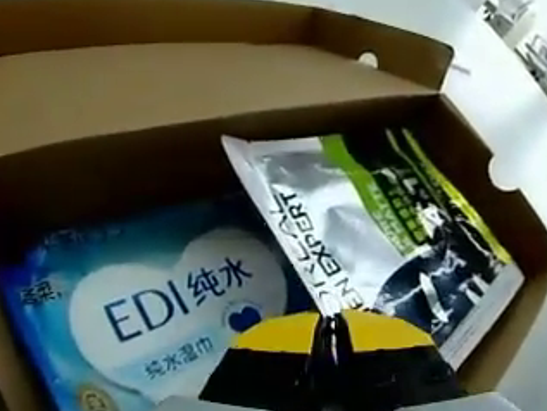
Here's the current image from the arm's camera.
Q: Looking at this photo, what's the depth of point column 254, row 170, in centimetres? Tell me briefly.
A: Point column 254, row 170 has a depth from the camera of 14.7 cm.
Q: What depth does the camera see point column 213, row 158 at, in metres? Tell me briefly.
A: The distance from the camera to point column 213, row 158 is 0.163 m.
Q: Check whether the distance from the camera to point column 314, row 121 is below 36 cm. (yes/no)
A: Yes.
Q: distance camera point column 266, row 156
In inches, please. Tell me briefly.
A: Along the camera's viewing axis, point column 266, row 156 is 6.2 in out.
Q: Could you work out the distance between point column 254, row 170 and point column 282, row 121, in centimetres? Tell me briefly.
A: Taking depth into account, point column 254, row 170 and point column 282, row 121 are 3.1 cm apart.
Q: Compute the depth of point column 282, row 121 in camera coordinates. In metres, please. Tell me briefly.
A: Point column 282, row 121 sits 0.164 m from the camera.
